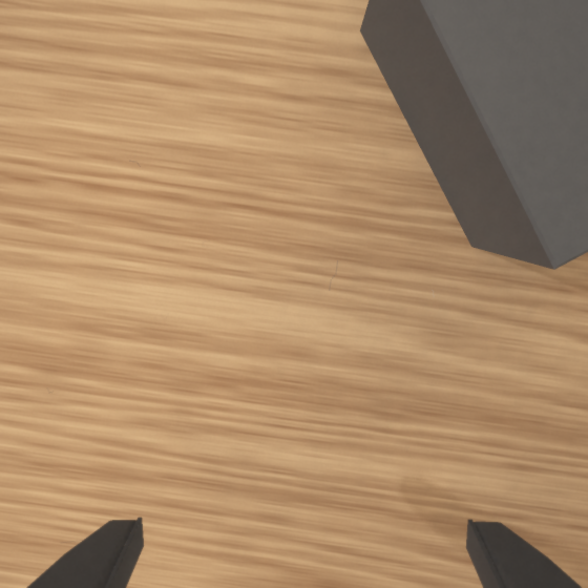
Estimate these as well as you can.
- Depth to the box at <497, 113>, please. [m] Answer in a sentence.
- From the lens, the box at <497, 113> is about 0.123 m away.
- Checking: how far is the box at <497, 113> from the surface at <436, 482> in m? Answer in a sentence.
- From the box at <497, 113> to the surface at <436, 482> it is 0.142 m.
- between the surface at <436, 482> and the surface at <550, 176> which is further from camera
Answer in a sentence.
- Looking at the surface at <436, 482> and the surface at <550, 176>, the one further back is the surface at <436, 482>.
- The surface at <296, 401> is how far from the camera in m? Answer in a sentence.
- By my estimate, the surface at <296, 401> is 0.207 m from the camera.
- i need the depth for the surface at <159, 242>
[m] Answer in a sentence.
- The camera is separated from the surface at <159, 242> by 0.198 m.
